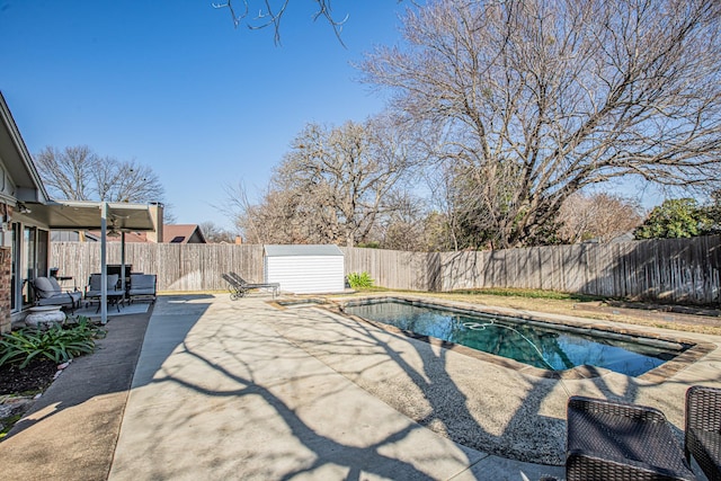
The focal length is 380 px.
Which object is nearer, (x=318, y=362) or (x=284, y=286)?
(x=318, y=362)

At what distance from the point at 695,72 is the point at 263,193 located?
19.1 metres

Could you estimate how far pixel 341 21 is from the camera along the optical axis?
7.89ft

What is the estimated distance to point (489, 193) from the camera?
1337cm

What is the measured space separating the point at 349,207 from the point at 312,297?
37.1ft

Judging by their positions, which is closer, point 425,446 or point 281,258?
point 425,446

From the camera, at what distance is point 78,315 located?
7613 millimetres

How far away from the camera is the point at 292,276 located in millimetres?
13828

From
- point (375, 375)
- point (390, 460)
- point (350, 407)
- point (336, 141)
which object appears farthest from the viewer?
point (336, 141)

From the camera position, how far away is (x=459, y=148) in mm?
14188

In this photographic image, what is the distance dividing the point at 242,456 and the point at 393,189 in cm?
2076

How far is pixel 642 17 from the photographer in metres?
9.47

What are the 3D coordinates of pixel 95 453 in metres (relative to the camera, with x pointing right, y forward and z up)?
(-1.69, 2.43, -1.35)

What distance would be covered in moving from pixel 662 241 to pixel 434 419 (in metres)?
10.6

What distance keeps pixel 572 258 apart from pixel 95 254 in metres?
16.1

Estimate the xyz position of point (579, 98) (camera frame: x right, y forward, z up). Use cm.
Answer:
(668, 1166, 433)

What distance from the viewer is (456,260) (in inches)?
635

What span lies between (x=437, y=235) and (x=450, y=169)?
6661mm

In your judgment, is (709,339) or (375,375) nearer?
(375,375)

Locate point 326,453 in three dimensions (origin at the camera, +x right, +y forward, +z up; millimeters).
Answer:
(-216, 2406, -1340)

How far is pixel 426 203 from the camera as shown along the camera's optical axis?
21688 mm

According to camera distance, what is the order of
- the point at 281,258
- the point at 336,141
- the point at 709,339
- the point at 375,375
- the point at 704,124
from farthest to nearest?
the point at 336,141 > the point at 281,258 > the point at 704,124 > the point at 709,339 > the point at 375,375

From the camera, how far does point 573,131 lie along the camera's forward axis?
38.7 ft
